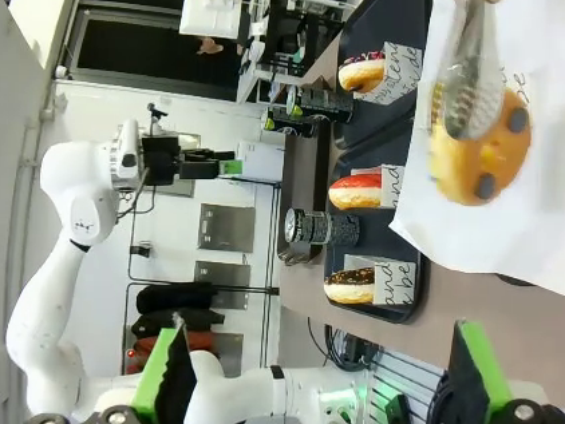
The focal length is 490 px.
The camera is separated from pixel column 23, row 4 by 3.38 metres.
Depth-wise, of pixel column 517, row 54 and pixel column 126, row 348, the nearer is pixel column 517, row 54.
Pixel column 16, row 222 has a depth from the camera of 3.35 metres.
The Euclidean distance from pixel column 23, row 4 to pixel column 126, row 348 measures 2.95 metres.
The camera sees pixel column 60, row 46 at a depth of 3.84 metres.
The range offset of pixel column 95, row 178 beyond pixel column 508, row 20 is 0.36 metres.
